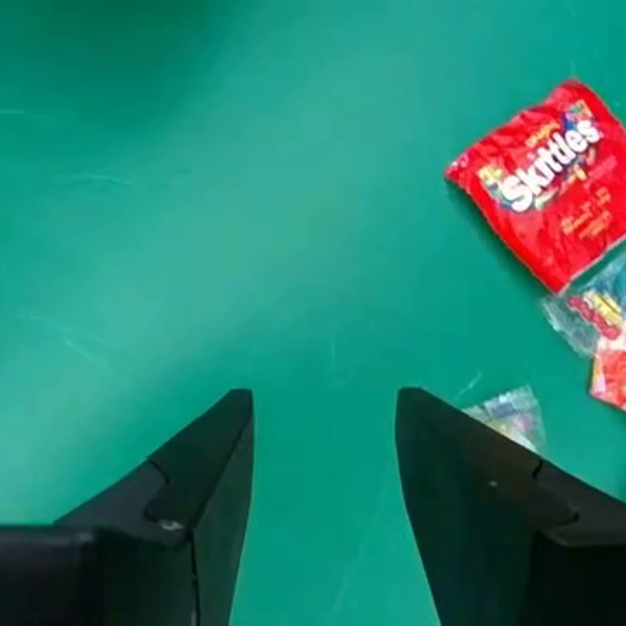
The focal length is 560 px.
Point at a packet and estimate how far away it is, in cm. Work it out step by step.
Position in the image: (557, 179)
Edges: (509, 120), (611, 247)
Size in the image = √((611 − 509)² + (247 − 120)²) = 163 px
Physical size ≈ 7.2 cm
Depth = focal length × physical size / size in the image = 560 × 7.2 / 163 = 24.7 cm
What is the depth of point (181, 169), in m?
0.234
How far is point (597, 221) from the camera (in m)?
0.246
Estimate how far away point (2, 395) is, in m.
0.215
